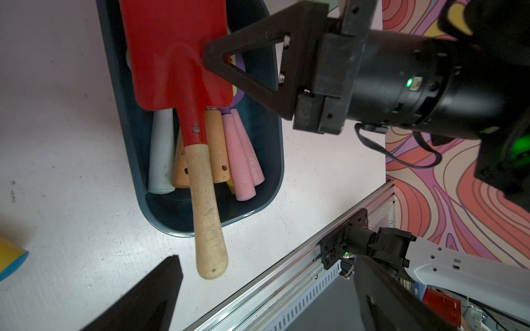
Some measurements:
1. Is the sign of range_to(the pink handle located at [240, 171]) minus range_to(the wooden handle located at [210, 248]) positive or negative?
positive
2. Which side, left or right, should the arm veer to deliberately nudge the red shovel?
left
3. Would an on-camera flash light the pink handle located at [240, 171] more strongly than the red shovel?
no
